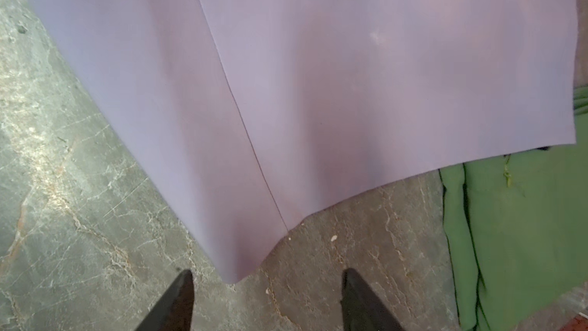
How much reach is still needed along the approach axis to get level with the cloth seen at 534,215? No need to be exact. 13 cm
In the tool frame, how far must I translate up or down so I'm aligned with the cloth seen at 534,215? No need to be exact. 8 cm down
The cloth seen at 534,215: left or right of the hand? right
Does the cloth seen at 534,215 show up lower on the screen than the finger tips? no
